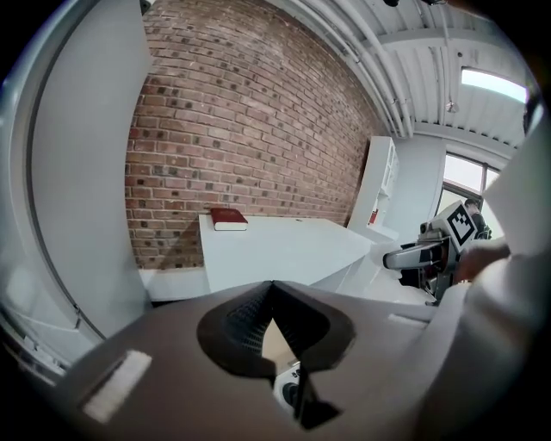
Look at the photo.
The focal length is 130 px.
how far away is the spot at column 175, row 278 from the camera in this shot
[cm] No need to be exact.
69 cm, roughly.

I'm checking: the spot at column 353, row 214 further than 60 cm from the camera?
yes

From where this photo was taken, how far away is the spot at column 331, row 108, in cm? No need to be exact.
The depth is 90 cm.

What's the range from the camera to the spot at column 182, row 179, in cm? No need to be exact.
Somewhere near 58 cm.

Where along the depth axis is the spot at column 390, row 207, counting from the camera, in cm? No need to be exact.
Roughly 202 cm from the viewpoint.

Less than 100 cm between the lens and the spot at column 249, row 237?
yes

